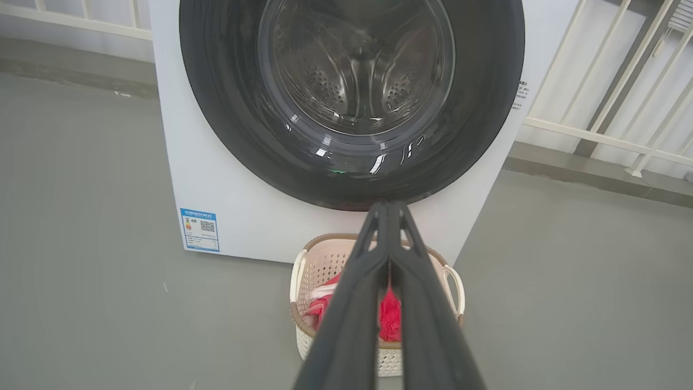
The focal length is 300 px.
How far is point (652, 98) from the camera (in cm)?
150.9
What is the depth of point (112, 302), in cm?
52.6
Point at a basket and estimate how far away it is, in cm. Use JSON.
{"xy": [321, 259], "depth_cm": 60.8}
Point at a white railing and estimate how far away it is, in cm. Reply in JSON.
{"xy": [82, 21], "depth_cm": 110.1}
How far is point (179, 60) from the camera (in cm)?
43.2
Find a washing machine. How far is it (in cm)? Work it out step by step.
Location: (354, 58)
Edges: (160, 103), (529, 103)
Size in pixels = 529 - 160 = 369 px
Actual size ~ 60.6 cm
Distance = focal length * actual size / size in pixels = 300 * 60.6 / 369 = 49.3 cm
